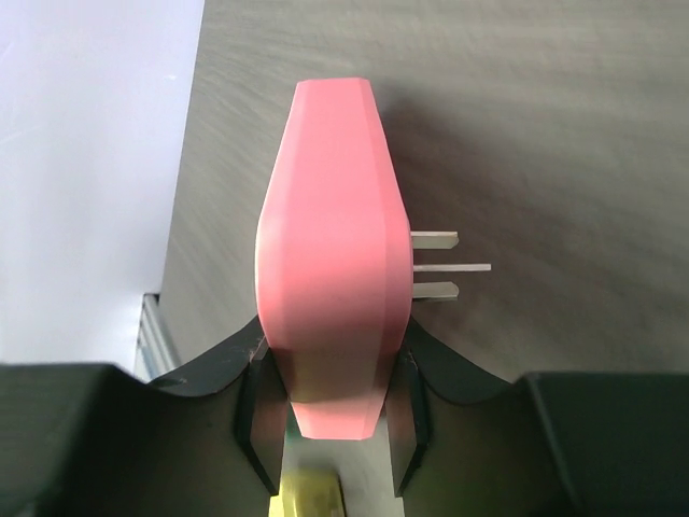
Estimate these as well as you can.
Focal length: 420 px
Input: Point (220, 301) and point (454, 29): which of them is farther from the lens? Answer in JSON.
Output: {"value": "point (220, 301)"}
Input: Let me know how far beyond point (669, 110) point (94, 95) sits along the viewing direction. [inches] Answer in JSON.
Output: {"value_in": 12.1}
Input: depth of point (507, 229)
[inches] Answer in JSON.
Output: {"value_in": 5.4}
Input: Which sits in front relative to the camera, point (510, 263) or point (106, 321)? Answer in JSON.
Output: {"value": "point (510, 263)"}
Input: how far point (94, 95) from point (669, 110)
[inches] Answer in JSON.
Output: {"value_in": 18.3}
Input: For the log: distance between point (454, 29) and point (220, 301)? [inches] Answer in JSON.
Output: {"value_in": 10.3}
